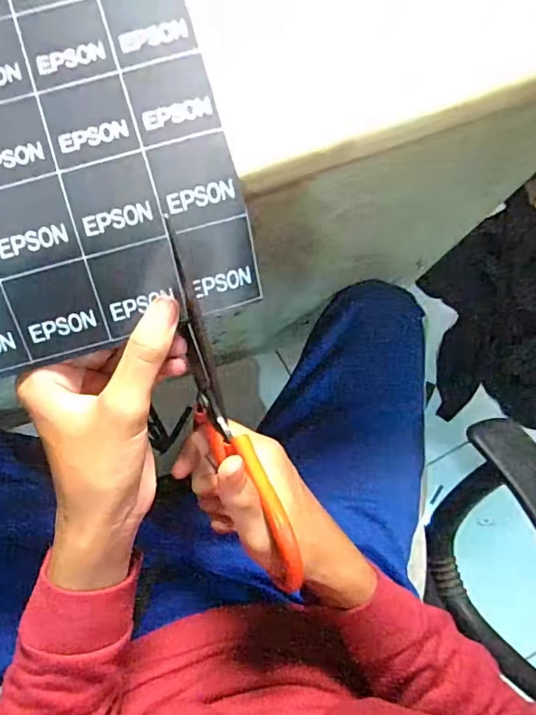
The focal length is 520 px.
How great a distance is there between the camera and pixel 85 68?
0.259m

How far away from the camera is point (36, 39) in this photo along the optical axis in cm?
25.8

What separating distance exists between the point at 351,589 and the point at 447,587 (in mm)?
324

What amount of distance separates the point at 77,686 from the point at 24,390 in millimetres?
175

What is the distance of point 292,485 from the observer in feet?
0.990

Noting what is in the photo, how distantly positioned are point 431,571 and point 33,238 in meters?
0.533

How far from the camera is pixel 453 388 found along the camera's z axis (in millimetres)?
1040

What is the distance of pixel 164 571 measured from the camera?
0.411 m

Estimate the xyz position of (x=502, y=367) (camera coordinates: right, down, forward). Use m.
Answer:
(0.429, 0.033, 1.026)

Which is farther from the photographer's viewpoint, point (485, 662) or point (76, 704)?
point (485, 662)

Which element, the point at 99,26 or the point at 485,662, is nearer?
the point at 99,26

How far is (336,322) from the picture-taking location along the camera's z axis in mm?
594

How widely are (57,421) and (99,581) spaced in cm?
9.0

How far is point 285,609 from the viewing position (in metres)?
0.398

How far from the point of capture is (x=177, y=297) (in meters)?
0.260

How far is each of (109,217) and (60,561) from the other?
0.171 meters

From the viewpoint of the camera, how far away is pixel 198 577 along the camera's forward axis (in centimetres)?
41.4

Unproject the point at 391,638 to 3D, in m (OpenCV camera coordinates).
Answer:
(0.076, 0.175, 0.306)

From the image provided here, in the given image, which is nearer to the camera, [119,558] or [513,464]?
[119,558]

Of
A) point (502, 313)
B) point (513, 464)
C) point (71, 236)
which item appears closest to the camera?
point (71, 236)

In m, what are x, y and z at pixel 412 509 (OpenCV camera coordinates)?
(0.137, 0.150, 0.498)

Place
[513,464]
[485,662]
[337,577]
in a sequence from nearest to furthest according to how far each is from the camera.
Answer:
1. [337,577]
2. [485,662]
3. [513,464]

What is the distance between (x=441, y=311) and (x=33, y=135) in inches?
35.40
